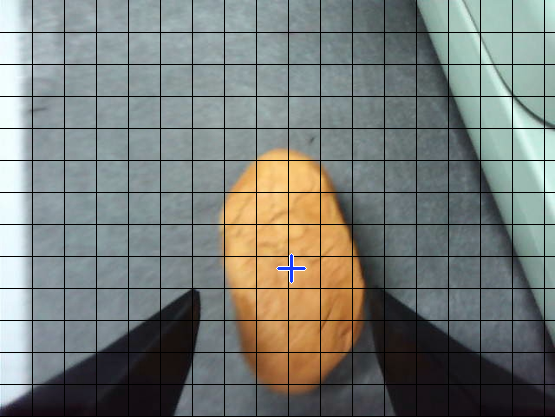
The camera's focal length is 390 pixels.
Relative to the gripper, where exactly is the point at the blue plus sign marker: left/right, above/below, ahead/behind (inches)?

Right: 0.1 in, up: 0.1 in, forward: 0.6 in.

